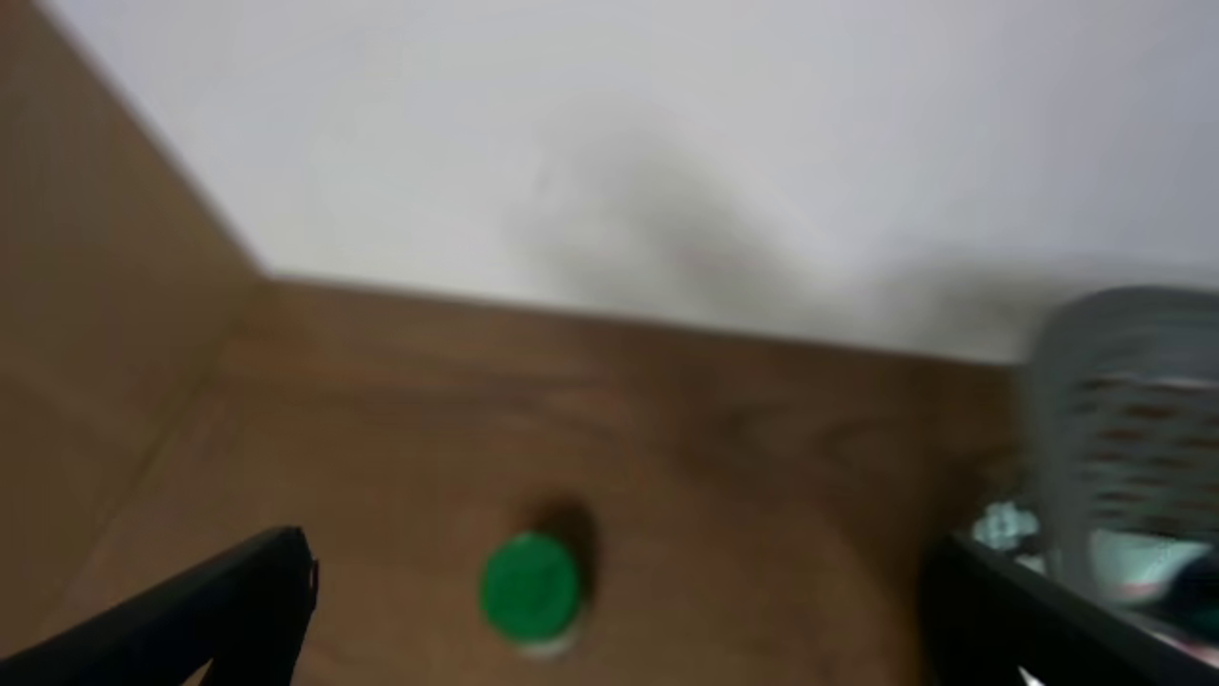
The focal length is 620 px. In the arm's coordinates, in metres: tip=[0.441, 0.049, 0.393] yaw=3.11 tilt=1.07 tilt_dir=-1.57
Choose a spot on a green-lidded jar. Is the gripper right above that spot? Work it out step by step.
Green-lidded jar: pixel (530, 597)
Where the gripper would land: below the picture
Offset right in the picture ≈ -0.074 m
Offset up in the picture ≈ 0.068 m
Picture right, in the arm's axes = (cos(yaw), sin(yaw)) = (cos(3.11), sin(3.11)) = (-1.000, 0.032)
Picture up, in the arm's axes = (-sin(yaw), cos(yaw)) = (-0.032, -1.000)
Move = offset right · picture right + offset up · picture up = -0.074 · (-1.000, 0.032) + 0.068 · (-0.032, -1.000) = (0.072, -0.070) m
New position = tip + move = (0.441, 0.049) + (0.072, -0.070) = (0.513, -0.021) m
Distance to move = √(0.072² + (-0.070)²) = 0.100 m
Lined up (within 0.02 m)? 0.100 ≥ 0.02, so no
